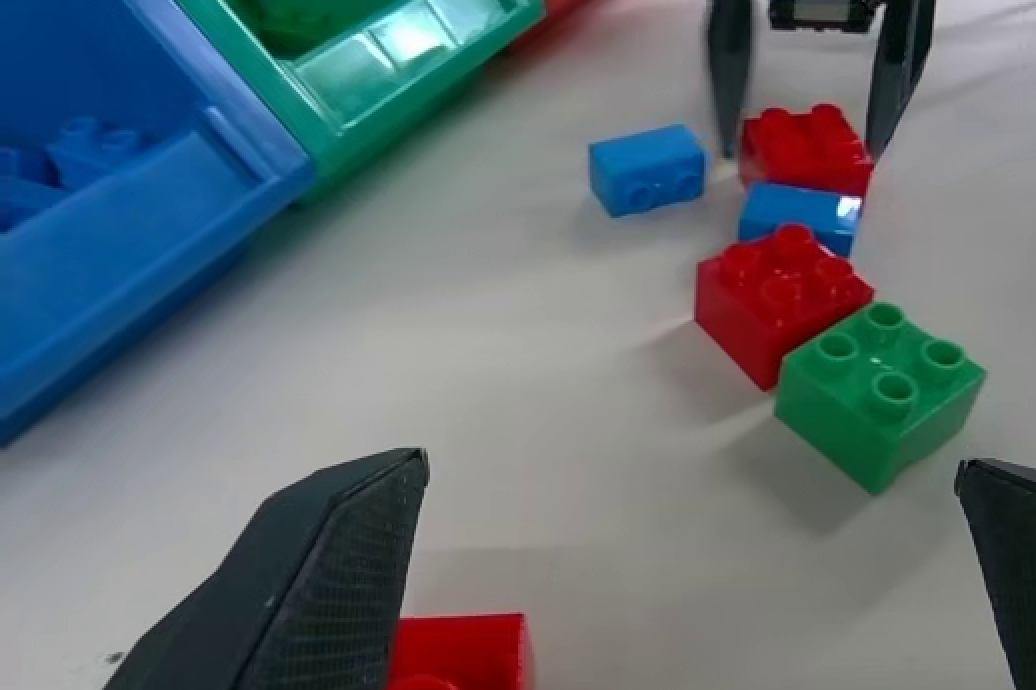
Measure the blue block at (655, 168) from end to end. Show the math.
True size ≈ 3.7 cm
Endpoints: (590, 183), (705, 157)
Size in pixels = √((705 − 590)² + (183 − 157)²) = 118 px
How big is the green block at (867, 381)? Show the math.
True size ≈ 3.7 cm
Endpoints: (814, 338), (943, 442)
Size in pixels = √((943 − 814)² + (442 − 338)²) = 166 px
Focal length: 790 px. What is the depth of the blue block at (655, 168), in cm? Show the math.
Distance from the camera = focal length × true size / size in pixels = 790 × 3.7 / 118 = 24.8 cm
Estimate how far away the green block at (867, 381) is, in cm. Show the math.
Distance from the camera = focal length × true size / size in pixels = 790 × 3.7 / 166 = 17.6 cm
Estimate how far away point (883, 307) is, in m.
0.182
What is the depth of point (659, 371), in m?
0.200
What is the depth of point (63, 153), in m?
0.211
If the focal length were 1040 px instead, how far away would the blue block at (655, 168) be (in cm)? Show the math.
Distance from the camera = focal length × true size / size in pixels = 1040 × 3.7 / 118 = 32.6 cm
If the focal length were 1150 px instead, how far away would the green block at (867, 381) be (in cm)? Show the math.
Distance from the camera = focal length × true size / size in pixels = 1150 × 3.7 / 166 = 25.6 cm
